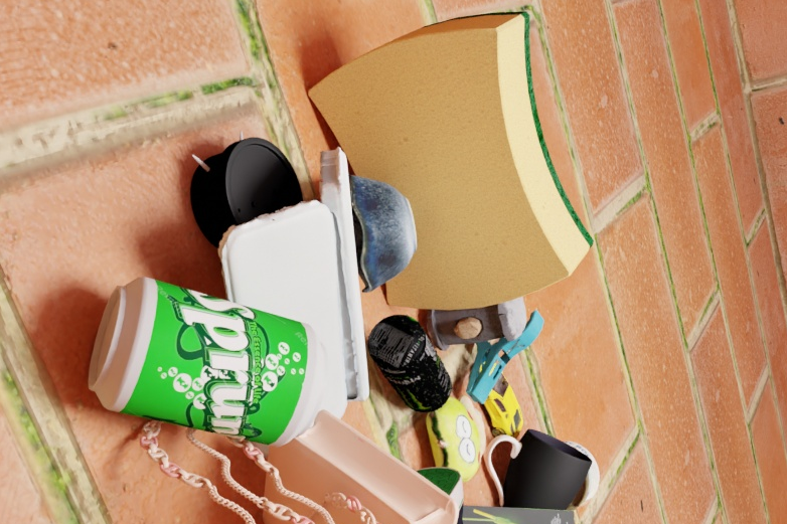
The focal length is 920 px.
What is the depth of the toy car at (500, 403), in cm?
106.5
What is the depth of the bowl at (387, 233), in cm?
82.4
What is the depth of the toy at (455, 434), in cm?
96.7
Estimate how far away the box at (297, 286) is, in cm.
72.6
